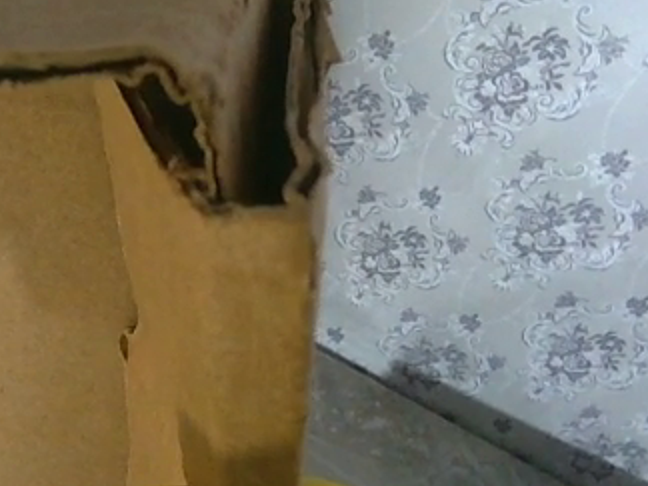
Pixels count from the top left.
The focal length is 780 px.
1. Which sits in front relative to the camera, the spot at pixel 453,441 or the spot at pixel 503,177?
spot at pixel 503,177
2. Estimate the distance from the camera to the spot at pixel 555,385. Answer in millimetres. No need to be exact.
465
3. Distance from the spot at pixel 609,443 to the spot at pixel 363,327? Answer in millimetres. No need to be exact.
157
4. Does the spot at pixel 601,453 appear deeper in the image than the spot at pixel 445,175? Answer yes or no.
yes
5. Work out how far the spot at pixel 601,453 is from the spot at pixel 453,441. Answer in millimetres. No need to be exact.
86
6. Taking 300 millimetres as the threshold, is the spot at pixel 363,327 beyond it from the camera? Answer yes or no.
yes
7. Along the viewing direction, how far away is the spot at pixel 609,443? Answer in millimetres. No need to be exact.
481
